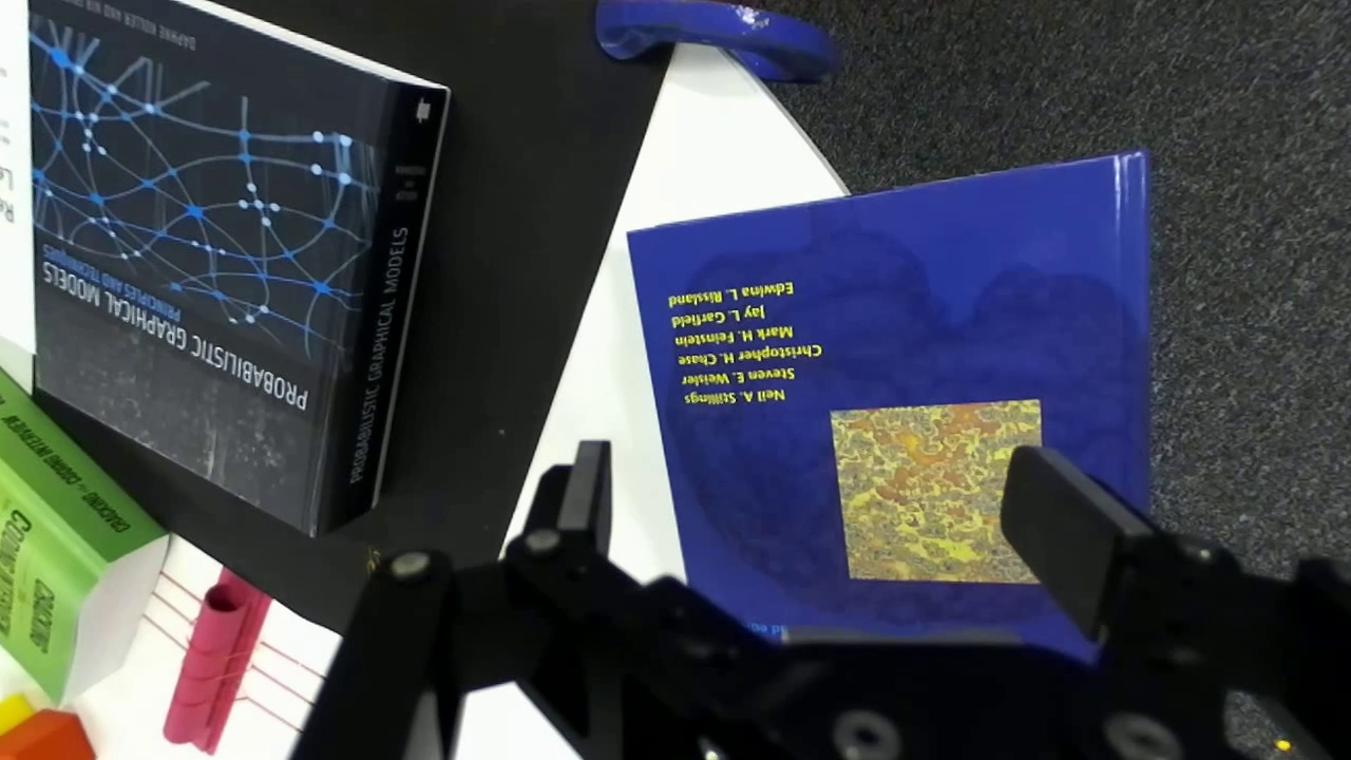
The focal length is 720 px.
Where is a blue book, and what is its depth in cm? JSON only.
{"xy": [898, 347], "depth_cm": 27.0}
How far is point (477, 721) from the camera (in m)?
0.46
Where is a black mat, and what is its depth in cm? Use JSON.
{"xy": [518, 317], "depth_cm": 36.3}
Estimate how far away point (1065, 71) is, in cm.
89.3
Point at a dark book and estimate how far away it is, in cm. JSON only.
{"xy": [212, 243], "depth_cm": 35.1}
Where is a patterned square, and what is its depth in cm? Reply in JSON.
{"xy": [938, 495], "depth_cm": 27.9}
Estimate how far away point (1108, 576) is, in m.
0.12
